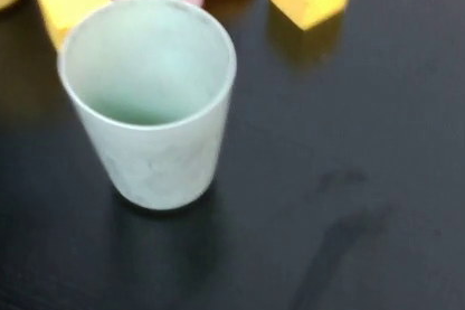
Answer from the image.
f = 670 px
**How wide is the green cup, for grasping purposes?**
76 mm

